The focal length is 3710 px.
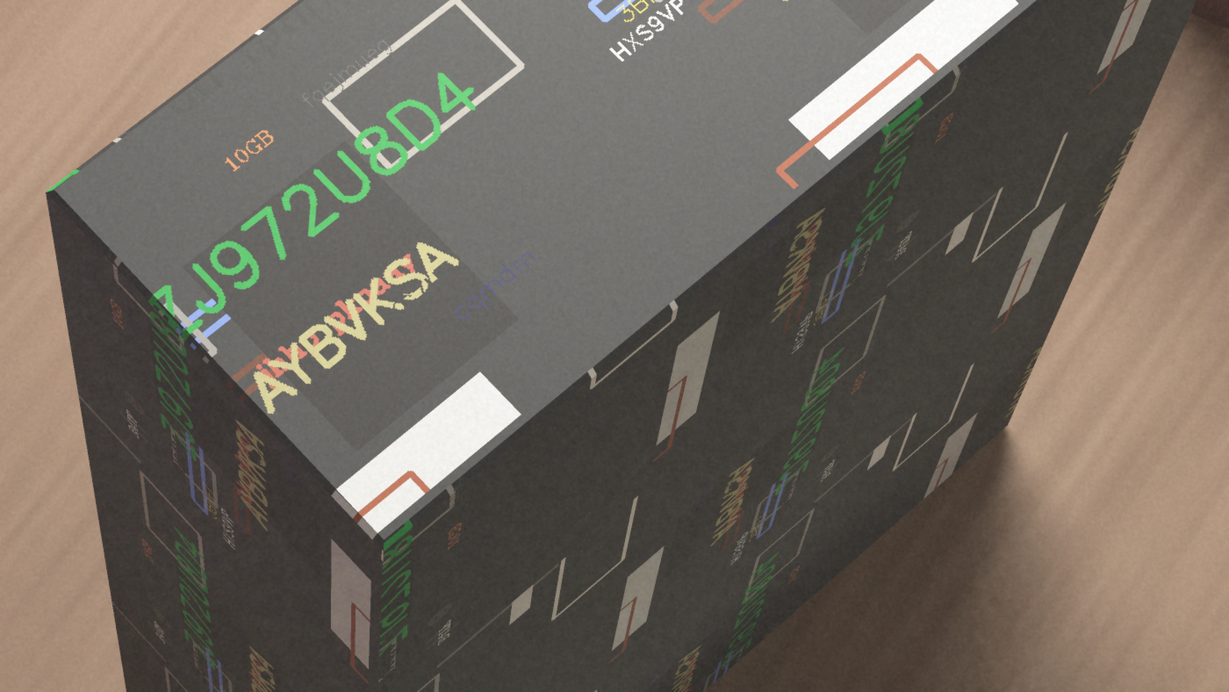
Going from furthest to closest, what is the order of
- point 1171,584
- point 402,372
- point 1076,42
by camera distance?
point 1171,584 > point 1076,42 > point 402,372

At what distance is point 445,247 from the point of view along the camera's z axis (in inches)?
17.72

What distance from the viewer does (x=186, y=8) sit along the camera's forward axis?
0.704 m

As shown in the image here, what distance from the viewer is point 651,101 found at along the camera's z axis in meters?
0.460

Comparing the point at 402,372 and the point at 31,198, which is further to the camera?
the point at 31,198

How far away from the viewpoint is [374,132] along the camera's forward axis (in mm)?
456

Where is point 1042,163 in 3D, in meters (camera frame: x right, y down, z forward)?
(0.062, -0.026, 0.539)

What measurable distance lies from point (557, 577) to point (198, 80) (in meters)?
0.094

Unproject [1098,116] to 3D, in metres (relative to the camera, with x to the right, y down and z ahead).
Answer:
(0.071, -0.034, 0.543)

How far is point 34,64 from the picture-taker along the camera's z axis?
2.287 feet

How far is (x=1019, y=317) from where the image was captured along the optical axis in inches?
24.12

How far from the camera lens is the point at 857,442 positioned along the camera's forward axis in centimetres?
59.1

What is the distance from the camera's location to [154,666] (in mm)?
594

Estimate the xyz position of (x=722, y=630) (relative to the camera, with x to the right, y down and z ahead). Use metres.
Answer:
(0.018, 0.048, 0.626)

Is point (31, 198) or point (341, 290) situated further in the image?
point (31, 198)

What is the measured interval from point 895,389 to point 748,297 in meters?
0.115

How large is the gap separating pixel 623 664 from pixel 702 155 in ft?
0.490

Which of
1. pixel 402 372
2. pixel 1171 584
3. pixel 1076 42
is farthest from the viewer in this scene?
pixel 1171 584

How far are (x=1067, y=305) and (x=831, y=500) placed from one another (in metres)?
0.100

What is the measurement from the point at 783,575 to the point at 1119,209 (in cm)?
11.7

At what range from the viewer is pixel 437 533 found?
447 millimetres

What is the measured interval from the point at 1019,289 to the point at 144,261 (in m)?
0.192
